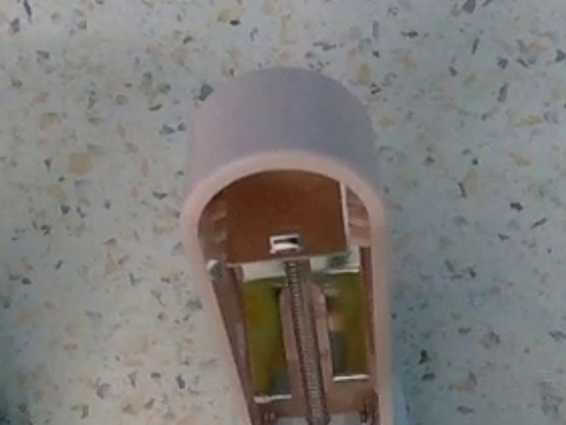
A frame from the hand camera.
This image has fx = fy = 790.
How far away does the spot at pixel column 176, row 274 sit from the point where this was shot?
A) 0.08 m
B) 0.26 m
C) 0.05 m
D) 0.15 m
D
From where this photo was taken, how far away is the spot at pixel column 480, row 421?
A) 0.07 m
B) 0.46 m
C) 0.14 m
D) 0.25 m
C
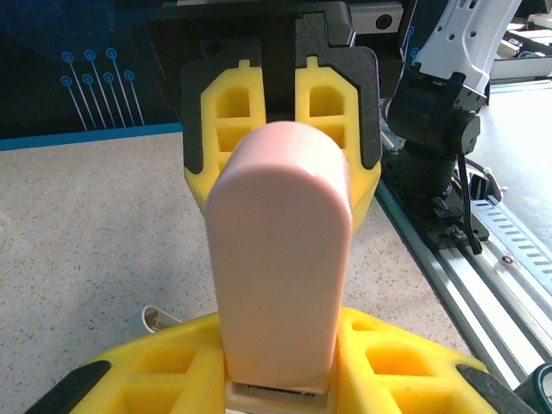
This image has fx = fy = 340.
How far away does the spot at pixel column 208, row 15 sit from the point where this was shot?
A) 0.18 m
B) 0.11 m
B
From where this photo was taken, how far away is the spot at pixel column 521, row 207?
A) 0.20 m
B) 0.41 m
B
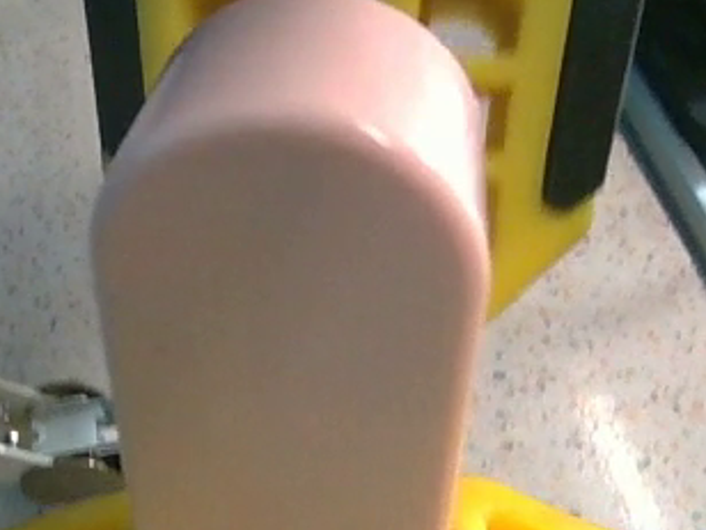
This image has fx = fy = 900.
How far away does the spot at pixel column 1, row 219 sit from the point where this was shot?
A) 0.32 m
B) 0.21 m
A
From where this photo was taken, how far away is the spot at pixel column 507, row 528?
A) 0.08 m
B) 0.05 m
A
